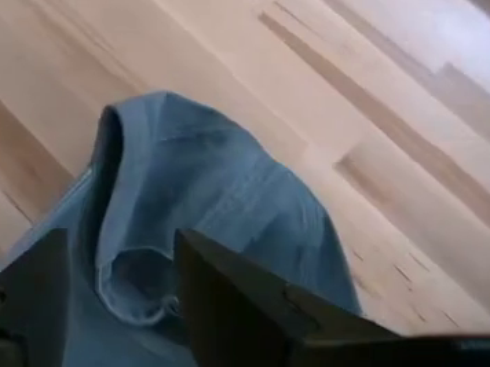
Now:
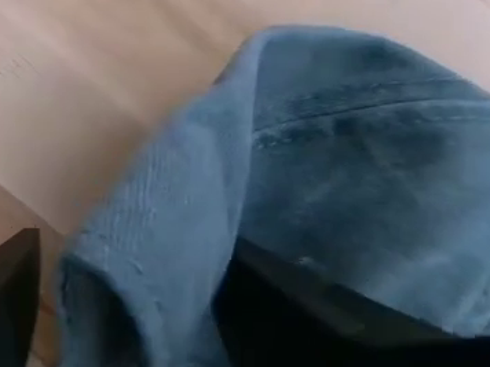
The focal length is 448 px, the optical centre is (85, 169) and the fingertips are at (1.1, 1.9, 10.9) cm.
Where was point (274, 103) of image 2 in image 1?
[171, 126]
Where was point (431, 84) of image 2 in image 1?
[226, 122]
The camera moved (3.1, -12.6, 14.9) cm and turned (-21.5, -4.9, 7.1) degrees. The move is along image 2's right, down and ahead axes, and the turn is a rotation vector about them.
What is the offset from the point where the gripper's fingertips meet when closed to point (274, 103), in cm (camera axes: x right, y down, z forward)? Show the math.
Same point in image 1: (171, 126)
Lens distortion: small
Without the rotation = (171, 126) rotated by (21.5, 4.9, -7.1) degrees = (207, -77)
Shift in y = -77 − 103 = -180 px
Pixels from centre = -77 − 169 = -246 px
Depth = (focal length × move down − pixels from centre × move ahead) ÷ shift = (448 × (-12.6) − (-246) × 14.9) ÷ (-180) = (-5644.8 − (-3665.4)) ÷ (-180) = -1979.4 ÷ (-180) = 11.0 cm
Right of the camera = (x − centre x) × depth ÷ focal length = (274 − 85) × 11.0 ÷ 448 = 4.6 cm
Down from the camera = (y − centre y) × depth ÷ focal length = (103 − 169) × 11.0 ÷ 448 = -1.6 cm
Offset = (right, down, depth) − fingertips = (4.6, -1.6, 11.0) − (1.1, 1.9, 10.9) = (3.5, -3.5, 0.1) cm
Between the fingers? no
